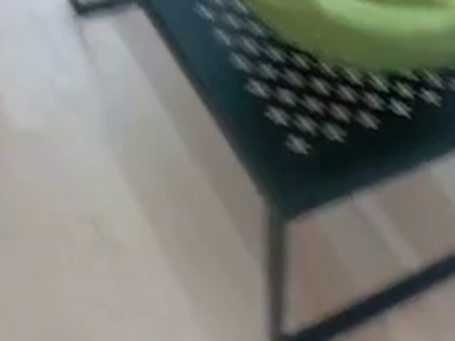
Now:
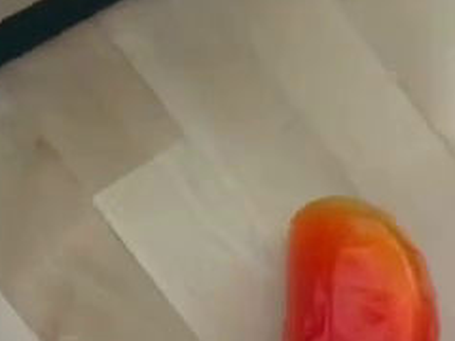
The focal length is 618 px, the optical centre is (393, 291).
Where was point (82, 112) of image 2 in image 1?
out of view
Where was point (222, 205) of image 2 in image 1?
out of view
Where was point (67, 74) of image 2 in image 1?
out of view
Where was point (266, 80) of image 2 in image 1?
out of view
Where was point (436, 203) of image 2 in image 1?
out of view
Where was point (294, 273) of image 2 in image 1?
out of view
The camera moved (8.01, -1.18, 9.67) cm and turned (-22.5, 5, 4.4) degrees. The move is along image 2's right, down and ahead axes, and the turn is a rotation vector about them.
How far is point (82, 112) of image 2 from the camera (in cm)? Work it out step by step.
Match in image 1: out of view, so can't triangulate
Depth ≈ 25.3 cm
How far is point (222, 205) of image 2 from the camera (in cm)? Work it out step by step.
Match in image 1: out of view, so can't triangulate
Depth ≈ 26.2 cm
